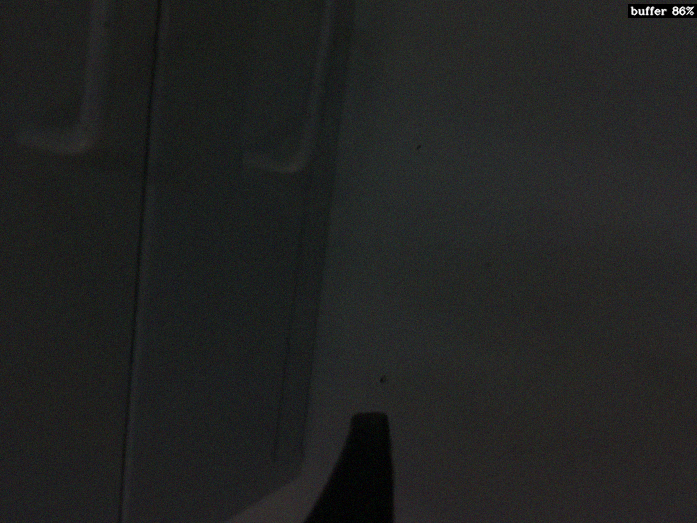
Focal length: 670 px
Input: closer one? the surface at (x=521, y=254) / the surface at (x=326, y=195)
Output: surface at (x=521, y=254)
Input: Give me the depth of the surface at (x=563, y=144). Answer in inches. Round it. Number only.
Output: 9
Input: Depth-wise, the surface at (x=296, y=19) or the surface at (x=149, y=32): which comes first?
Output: surface at (x=149, y=32)
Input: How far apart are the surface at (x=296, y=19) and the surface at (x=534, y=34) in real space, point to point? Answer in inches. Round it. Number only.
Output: 3
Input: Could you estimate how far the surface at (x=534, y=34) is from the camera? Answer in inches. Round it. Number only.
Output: 9
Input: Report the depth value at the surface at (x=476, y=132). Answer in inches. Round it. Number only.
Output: 10
